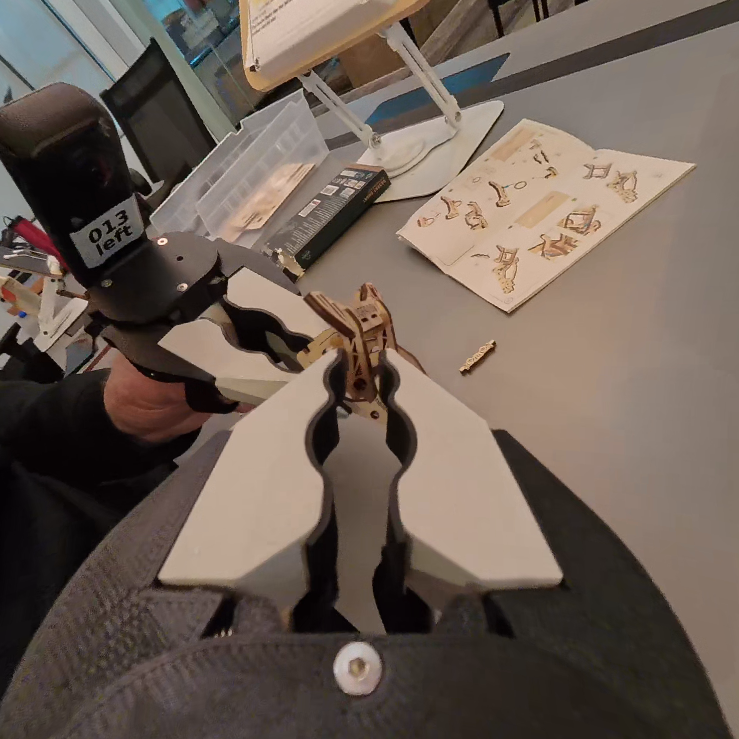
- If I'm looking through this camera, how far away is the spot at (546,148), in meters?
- 0.375 m
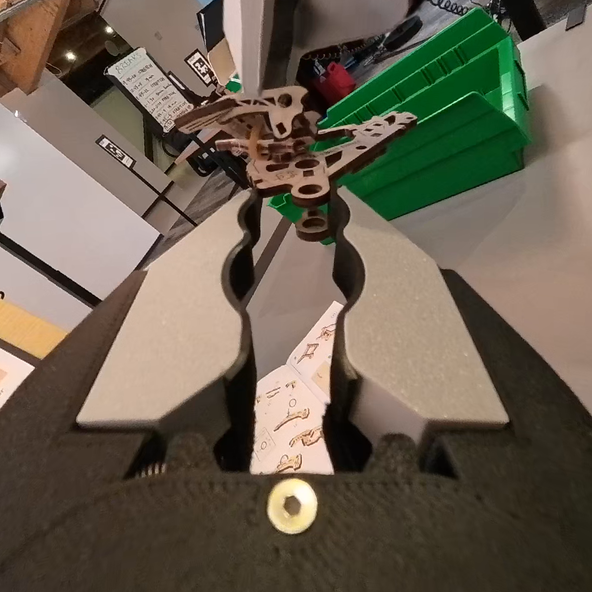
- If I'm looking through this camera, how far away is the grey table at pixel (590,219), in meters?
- 0.291 m
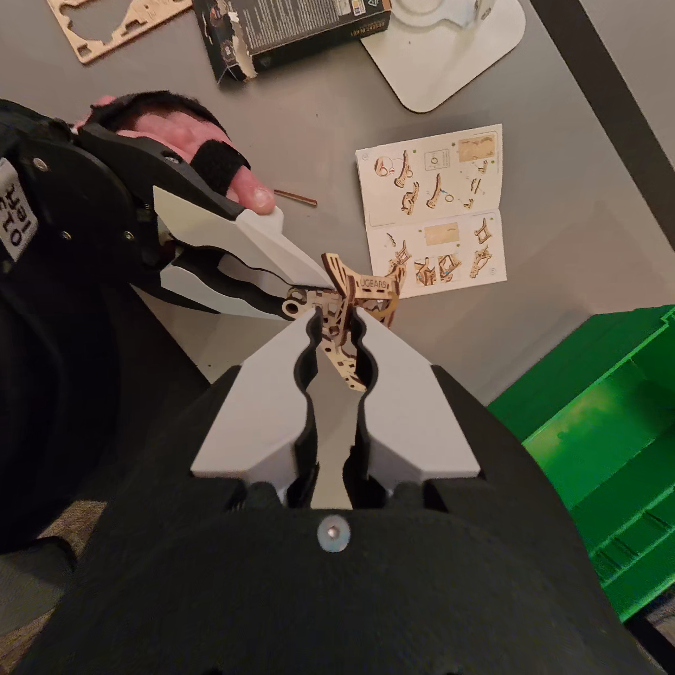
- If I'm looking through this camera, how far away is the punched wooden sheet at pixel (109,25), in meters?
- 0.317 m
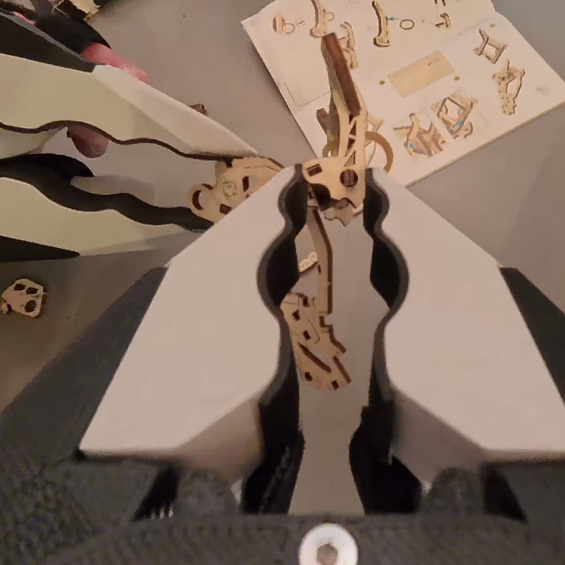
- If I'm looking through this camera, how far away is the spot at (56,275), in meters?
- 0.340 m
